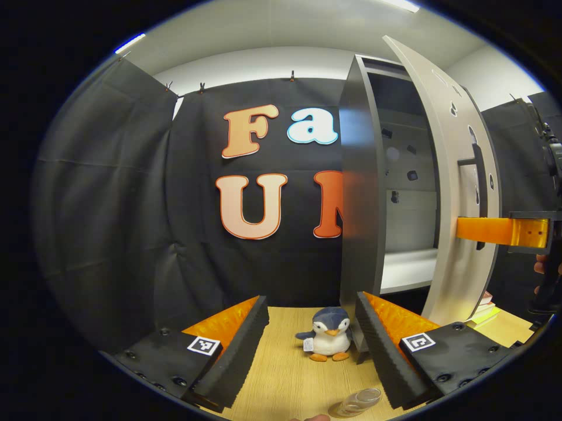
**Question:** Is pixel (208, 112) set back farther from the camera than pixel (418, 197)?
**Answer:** Yes.

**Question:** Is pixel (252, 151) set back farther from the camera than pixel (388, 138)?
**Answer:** Yes.

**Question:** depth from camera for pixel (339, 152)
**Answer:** 75.3 cm.

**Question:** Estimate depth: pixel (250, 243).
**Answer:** 78.8 cm.

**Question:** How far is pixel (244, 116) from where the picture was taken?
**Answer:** 81.2 cm.

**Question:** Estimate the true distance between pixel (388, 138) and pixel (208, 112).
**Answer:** 87.3 cm.

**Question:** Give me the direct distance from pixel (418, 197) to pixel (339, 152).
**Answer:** 39.1 cm.

